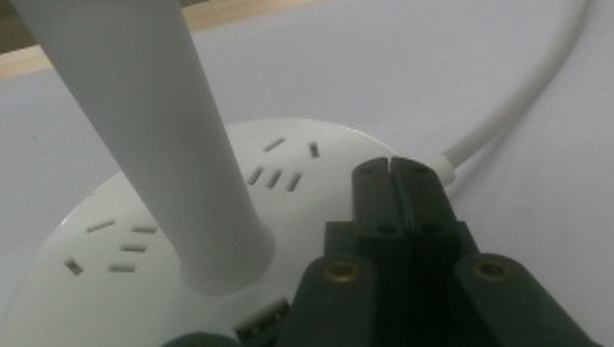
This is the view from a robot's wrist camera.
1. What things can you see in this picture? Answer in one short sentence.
I can see a round white power strip with a thick post, a white cable, a pale surface and a dark gripper.
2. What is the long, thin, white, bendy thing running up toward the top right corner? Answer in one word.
Cable
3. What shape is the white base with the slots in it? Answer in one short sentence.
The white base is round, like a disc.
4. From where this photo was taken, how far away is the stem at pixel x=122, y=84 (inches)? No need to be exact. Number only.
3
